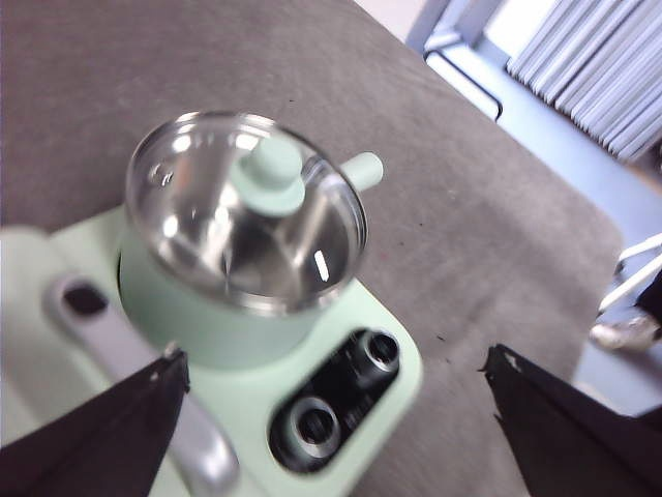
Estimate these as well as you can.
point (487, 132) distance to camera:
82.6 cm
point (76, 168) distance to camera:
43.7 cm
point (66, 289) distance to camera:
24.1 cm
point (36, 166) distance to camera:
42.2 cm
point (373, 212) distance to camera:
57.4 cm
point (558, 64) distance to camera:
316.6 cm
